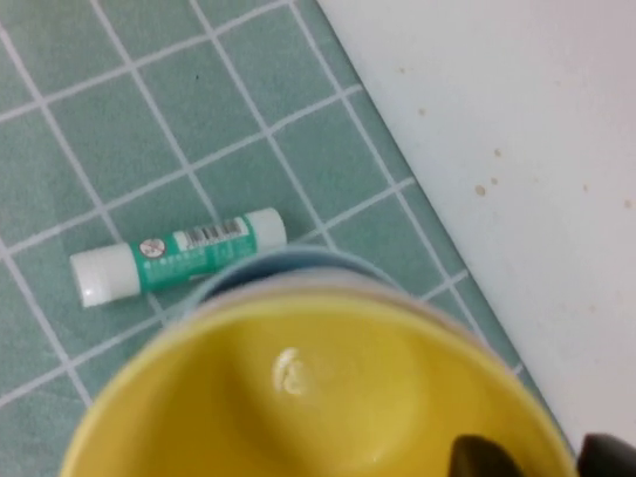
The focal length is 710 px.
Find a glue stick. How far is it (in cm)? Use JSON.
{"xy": [152, 264], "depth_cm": 27.4}
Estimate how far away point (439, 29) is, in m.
0.275
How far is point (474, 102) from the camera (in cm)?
27.6
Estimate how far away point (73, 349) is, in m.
0.274
